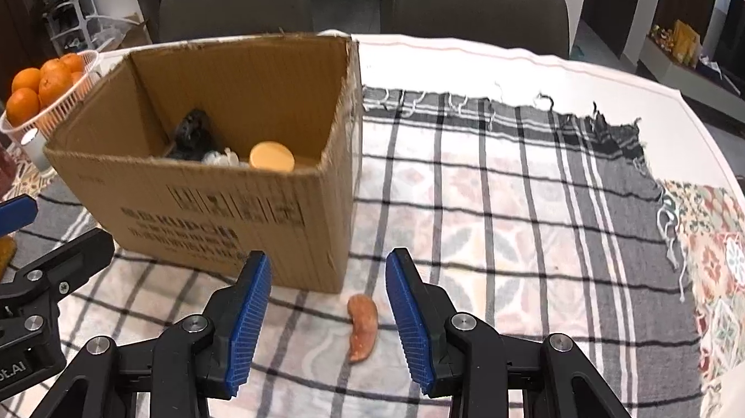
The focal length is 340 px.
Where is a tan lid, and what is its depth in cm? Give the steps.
Location: (267, 156)
Opposite edges: (250, 153), (293, 158)
Size in the image = √((293 − 250)² + (158 − 153)²) = 43 px
Actual size ≈ 3.9 cm
Depth = focal length × actual size ÷ size in the image = 340 × 3.9 ÷ 43 = 30.8 cm
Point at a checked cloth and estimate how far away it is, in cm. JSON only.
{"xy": [527, 211], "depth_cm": 29.6}
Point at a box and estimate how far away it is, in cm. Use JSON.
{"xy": [292, 90], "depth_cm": 29.2}
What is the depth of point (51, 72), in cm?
41.0
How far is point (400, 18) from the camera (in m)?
0.589
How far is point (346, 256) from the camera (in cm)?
25.8
